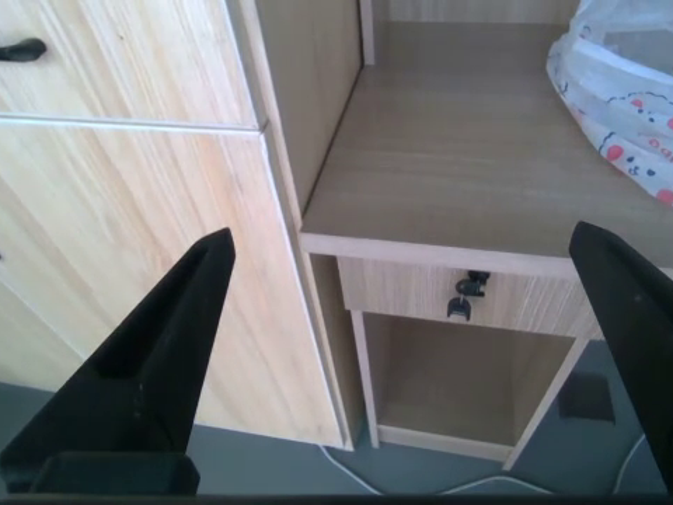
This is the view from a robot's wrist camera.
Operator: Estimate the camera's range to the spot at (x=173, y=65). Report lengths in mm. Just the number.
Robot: 340
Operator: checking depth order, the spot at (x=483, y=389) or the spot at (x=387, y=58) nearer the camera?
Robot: spot at (x=387, y=58)
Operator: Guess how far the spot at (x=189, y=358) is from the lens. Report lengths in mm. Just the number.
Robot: 103
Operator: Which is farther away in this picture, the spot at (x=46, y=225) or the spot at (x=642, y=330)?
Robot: spot at (x=46, y=225)
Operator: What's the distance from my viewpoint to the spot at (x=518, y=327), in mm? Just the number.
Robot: 509
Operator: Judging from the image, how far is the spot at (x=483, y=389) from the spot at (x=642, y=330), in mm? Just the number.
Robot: 870
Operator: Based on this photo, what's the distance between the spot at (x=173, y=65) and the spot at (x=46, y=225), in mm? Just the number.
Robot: 295
